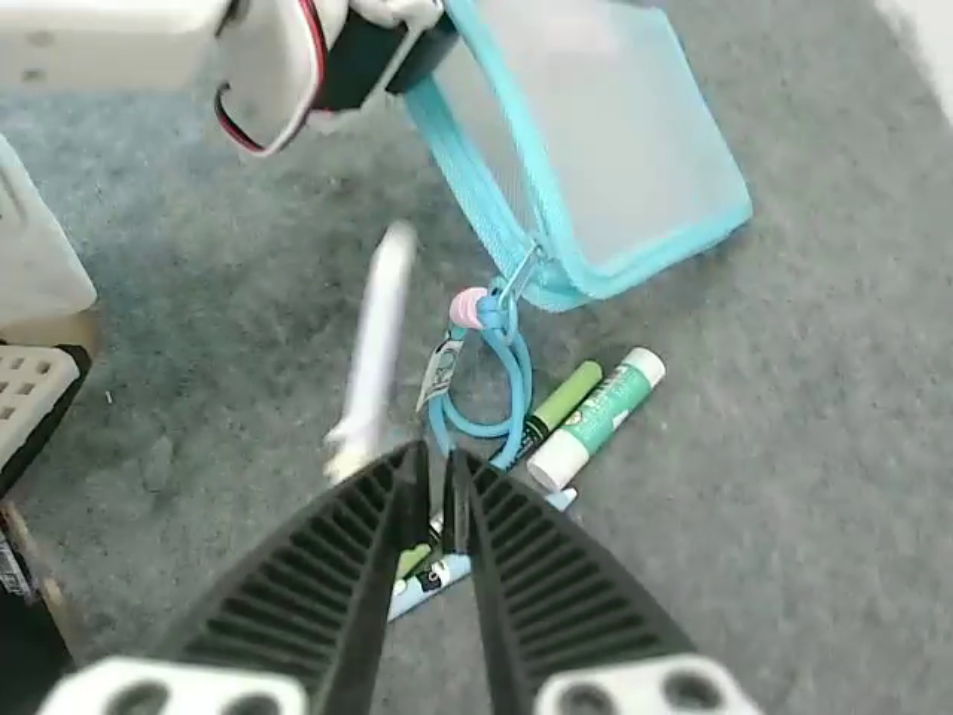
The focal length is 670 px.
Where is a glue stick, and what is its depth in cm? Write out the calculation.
Position in the image: (596, 417)
Edges: (581, 404), (613, 433)
Size in the image = sqrt((613 - 581)**2 + (433 - 404)**2) = 43 px
Actual size ~ 2.0 cm
Distance from the camera = focal length * actual size / size in the image = 670 * 2.0 / 43 = 31.2 cm
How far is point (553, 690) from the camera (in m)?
0.08
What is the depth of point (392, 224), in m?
0.32
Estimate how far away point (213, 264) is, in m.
0.30
